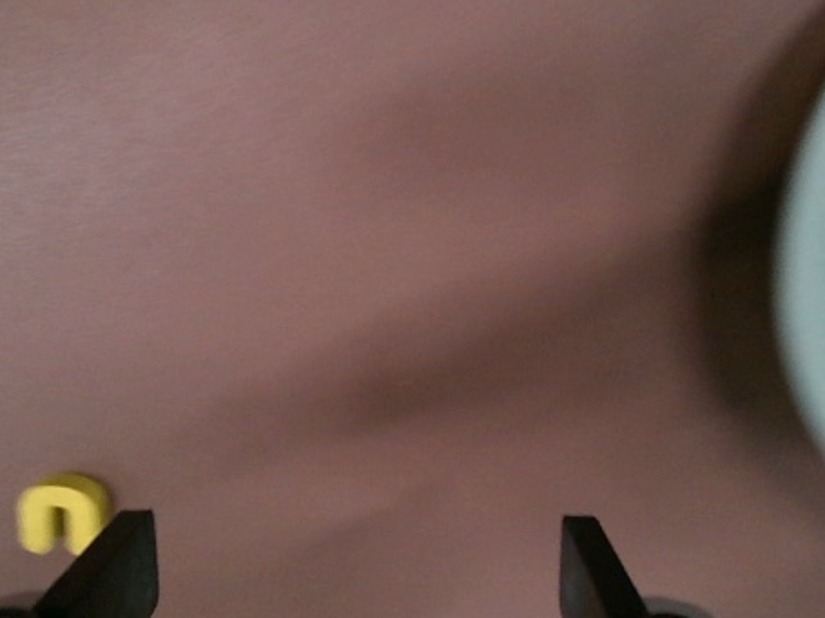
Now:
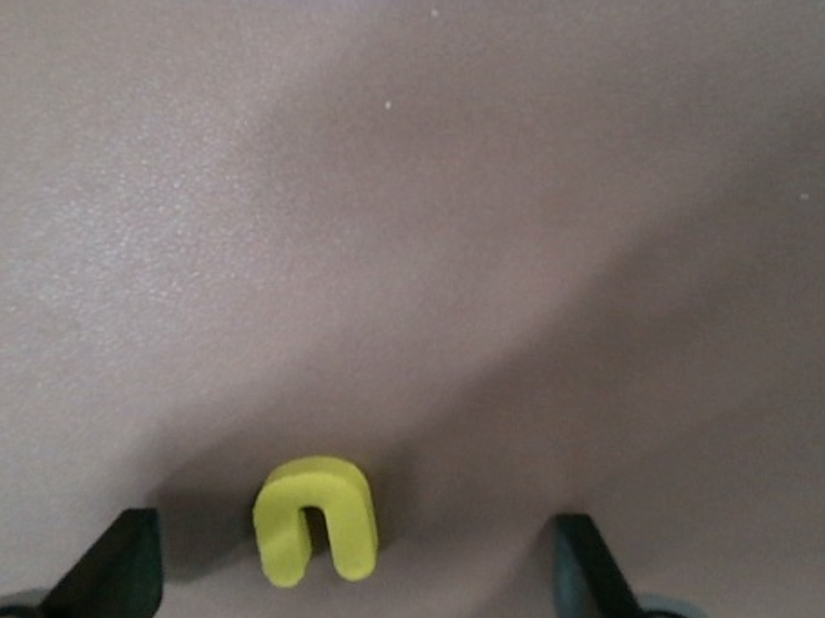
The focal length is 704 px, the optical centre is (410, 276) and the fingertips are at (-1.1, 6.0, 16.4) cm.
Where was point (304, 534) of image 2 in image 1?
[52, 524]
